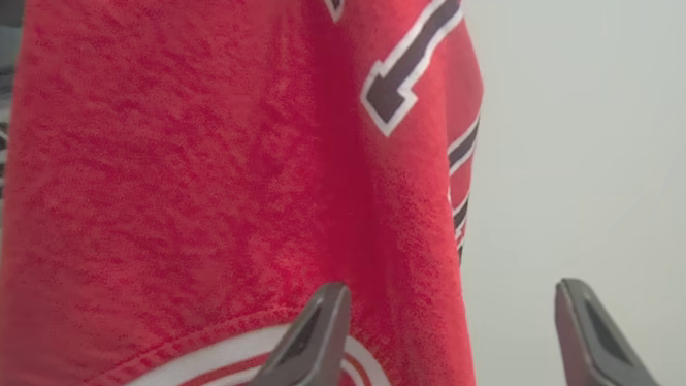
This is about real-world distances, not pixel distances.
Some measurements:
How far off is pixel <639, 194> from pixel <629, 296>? That's roughly 5.7 inches.
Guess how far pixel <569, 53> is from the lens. Roughly 25.0 inches.
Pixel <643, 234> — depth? Pixel <643, 234> sits about 24.0 inches away.
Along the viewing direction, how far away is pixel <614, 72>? Around 23.7 inches.
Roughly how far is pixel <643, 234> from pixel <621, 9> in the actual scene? Straight line: 11.5 inches.
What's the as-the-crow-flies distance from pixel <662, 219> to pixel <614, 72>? About 7.9 inches, straight-line.
